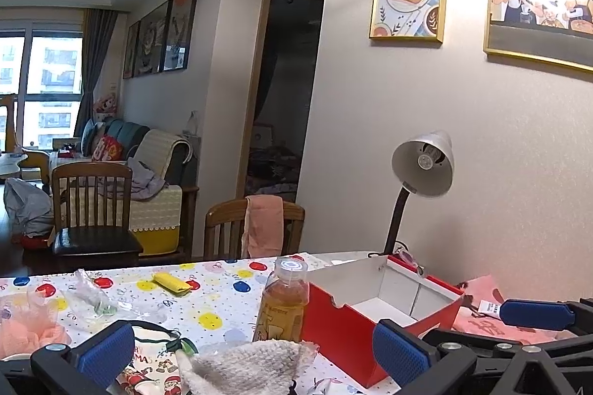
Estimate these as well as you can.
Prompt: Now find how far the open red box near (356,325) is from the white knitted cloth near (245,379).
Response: approximately 19.4 centimetres

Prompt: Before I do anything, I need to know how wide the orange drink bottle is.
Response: approximately 5.8 centimetres

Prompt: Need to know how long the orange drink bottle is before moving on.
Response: approximately 11.1 centimetres

